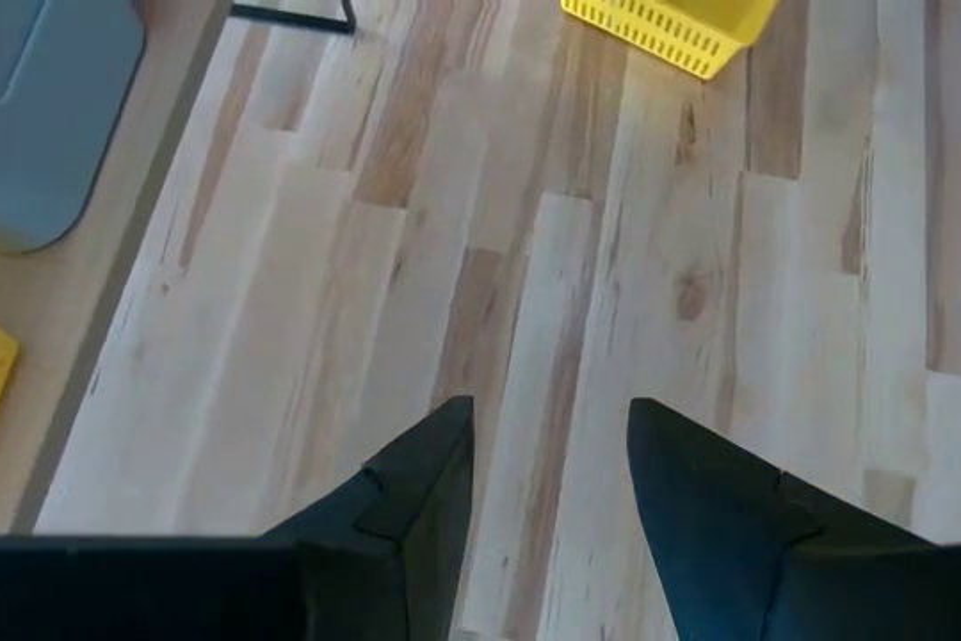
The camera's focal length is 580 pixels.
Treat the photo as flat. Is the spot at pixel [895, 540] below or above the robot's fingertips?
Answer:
Below.
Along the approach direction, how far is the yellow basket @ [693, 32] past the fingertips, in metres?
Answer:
0.336 m.
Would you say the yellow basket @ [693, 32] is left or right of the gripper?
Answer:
Right.
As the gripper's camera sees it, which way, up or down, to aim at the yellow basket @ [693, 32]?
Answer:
Up.
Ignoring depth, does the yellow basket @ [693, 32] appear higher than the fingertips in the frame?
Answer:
Yes.
